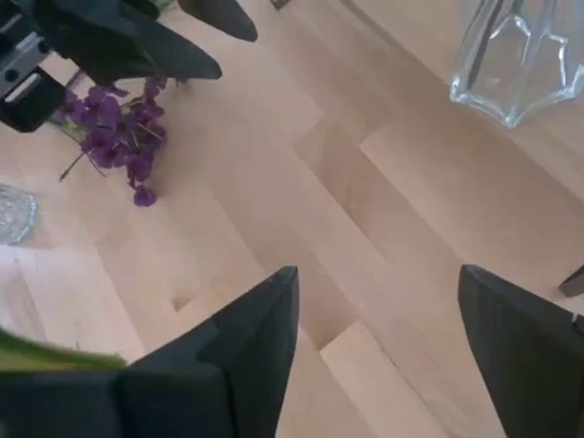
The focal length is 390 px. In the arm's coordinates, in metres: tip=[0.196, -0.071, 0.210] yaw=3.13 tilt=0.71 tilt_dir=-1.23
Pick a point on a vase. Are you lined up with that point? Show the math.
Vase: at (528, 43)
Where the gripper would land if lowered vertically: (439, 317)
Gap right in the image: about 0.064 m
Gap up in the image: about 0.123 m
Image right, in the arm's axes = (cos(yaw), sin(yaw)) = (cos(3.13), sin(3.13)) = (-1.000, 0.012)
Image up, in the arm's axes = (-sin(yaw), cos(yaw)) = (-0.012, -1.000)
Move = gap right * image right + gap up * image up = 0.064 * (-1.000, 0.012) + 0.123 * (-0.012, -1.000) = (-0.065, -0.122) m
New position = tip + move = (0.196, -0.071) + (-0.065, -0.122) = (0.131, -0.193) m
Length of the move = sqrt((-0.065)^2 + (-0.122)^2) = 0.138 m
Lined up (within 0.02 m)? 0.138 >= 0.02, so no
